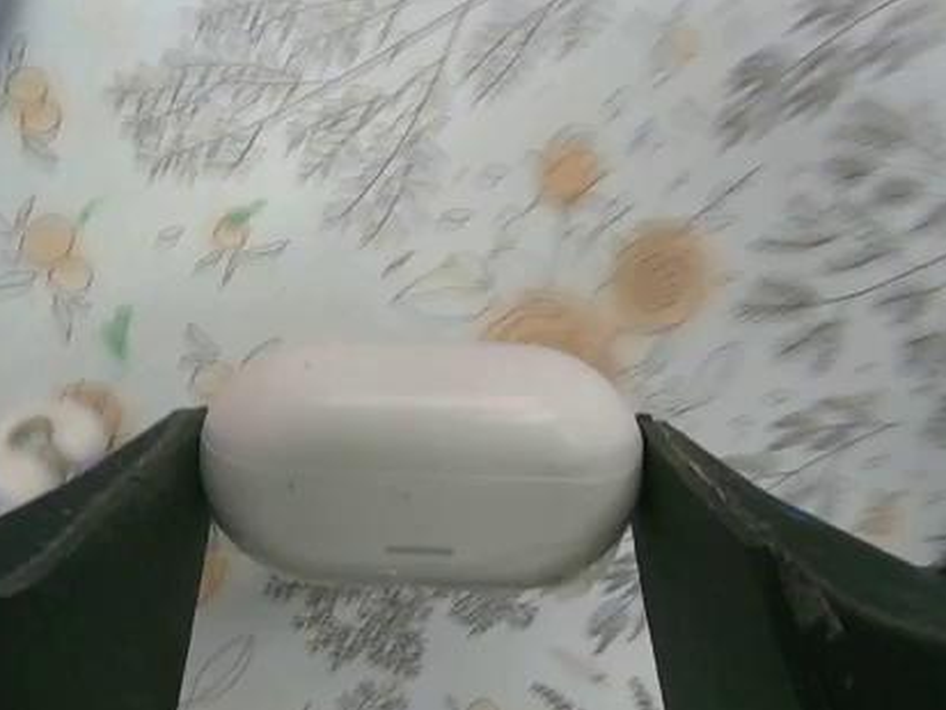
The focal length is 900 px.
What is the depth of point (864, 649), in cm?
7.0
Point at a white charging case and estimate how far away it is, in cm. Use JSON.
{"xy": [443, 466], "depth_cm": 12.7}
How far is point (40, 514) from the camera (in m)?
0.100
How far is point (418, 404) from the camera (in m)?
0.129
